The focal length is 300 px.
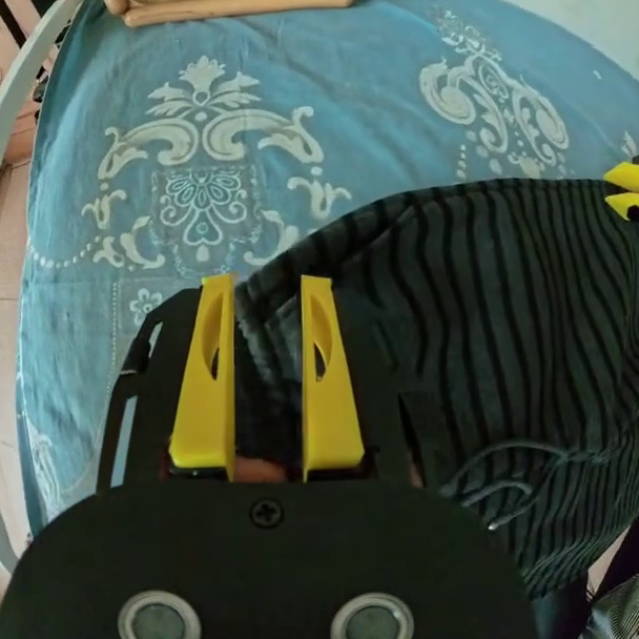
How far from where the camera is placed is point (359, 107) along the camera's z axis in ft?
0.903

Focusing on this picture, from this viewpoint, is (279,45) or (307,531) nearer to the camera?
(307,531)

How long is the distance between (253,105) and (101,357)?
31.7 centimetres

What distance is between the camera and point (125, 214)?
9.73 inches

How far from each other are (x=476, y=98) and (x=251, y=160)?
0.305 meters

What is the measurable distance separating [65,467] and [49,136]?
0.425m

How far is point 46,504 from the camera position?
0.725ft

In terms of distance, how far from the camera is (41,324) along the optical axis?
232 millimetres

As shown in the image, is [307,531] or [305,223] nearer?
[307,531]

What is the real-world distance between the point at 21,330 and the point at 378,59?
1.818 feet

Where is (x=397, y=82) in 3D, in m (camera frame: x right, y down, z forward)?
(0.107, -0.278, 0.280)

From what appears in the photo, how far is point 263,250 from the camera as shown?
0.263m

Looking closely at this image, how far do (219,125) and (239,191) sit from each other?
0.088 m

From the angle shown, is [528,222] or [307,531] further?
[528,222]

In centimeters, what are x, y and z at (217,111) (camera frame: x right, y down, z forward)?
(-10.6, -22.9, 26.1)

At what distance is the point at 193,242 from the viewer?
0.256m

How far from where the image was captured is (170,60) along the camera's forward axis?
253 millimetres

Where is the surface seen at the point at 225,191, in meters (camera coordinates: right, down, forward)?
(-0.090, -0.125, 0.260)

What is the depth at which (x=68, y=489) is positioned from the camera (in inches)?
8.97

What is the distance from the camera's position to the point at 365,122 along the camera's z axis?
0.275m

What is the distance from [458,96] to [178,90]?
1.147 ft
